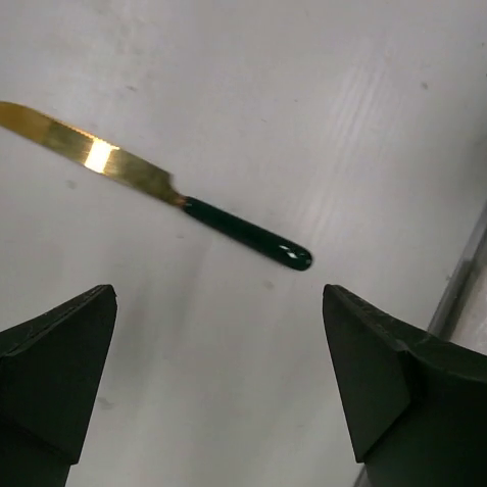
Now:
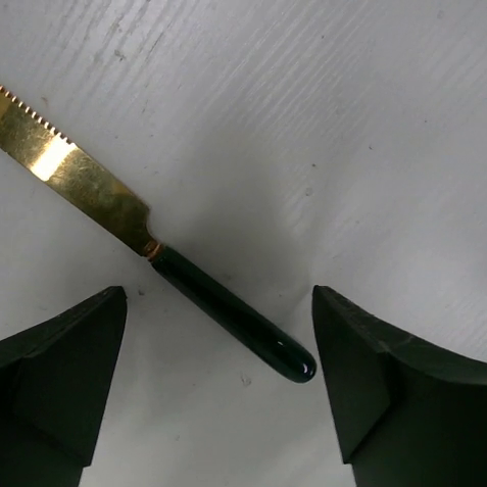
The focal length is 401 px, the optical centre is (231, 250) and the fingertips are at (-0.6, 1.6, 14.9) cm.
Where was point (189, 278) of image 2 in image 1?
[210, 213]
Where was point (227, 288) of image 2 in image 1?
[237, 216]
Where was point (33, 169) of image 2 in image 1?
[87, 165]
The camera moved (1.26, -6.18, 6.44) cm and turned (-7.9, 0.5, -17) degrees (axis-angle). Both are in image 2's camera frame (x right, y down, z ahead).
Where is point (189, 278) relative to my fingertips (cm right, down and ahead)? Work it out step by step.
Match in image 1: (210, 213)
Lens distortion: small
With the camera's turn undone = (210, 213) rotated by (7.9, -0.5, 17) degrees = (226, 152)
Disparity in y = 152 − 278 = -126 px
Pixels from centre = 152 − 250 = -98 px
Depth = (focal length × move down − pixels from centre × move ahead) ÷ disparity = (401 × (-6.18) − (-98) × 6.44) ÷ (-126) = (-2478.18 − (-631.12)) ÷ (-126) = -1847.06 ÷ (-126) = 14.7 cm
Right of the camera = (x − centre x) × depth ÷ focal length = (189 − 231) × 14.7 ÷ 401 = -1.5 cm
Down from the camera = (y − centre y) × depth ÷ focal length = (278 − 250) × 14.7 ÷ 401 = 1.0 cm
From the fingertips = (right, down, depth) − fingertips = (-1.5, 1.0, 14.7) − (-0.6, 1.6, 14.9) = (-0.9, -0.6, -0.2) cm
Would closing now pinch that exact spot? yes
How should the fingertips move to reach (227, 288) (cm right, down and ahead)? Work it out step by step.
Match in image 1: (237, 216)
Lens distortion: small
With the camera's turn undone = (237, 216) rotated by (7.9, -0.5, 17) degrees = (252, 163)
Disparity in y = 163 − 288 = -125 px
Pixels from centre = 163 − 250 = -87 px
Depth = (focal length × move down − pixels from centre × move ahead) ÷ disparity = (401 × (-6.18) − (-87) × 6.44) ÷ (-125) = (-2478.18 − (-560.28)) ÷ (-125) = -1917.9 ÷ (-125) = 15.3 cm
Right of the camera = (x − centre x) × depth ÷ focal length = (227 − 231) × 15.3 ÷ 401 = -0.2 cm
Down from the camera = (y − centre y) × depth ÷ focal length = (288 − 250) × 15.3 ÷ 401 = 1.4 cm
From the fingertips = (right, down, depth) − fingertips = (-0.2, 1.4, 15.3) − (-0.6, 1.6, 14.9) = (0.4, -0.2, 0.4) cm
Would closing now pinch that exact spot? yes
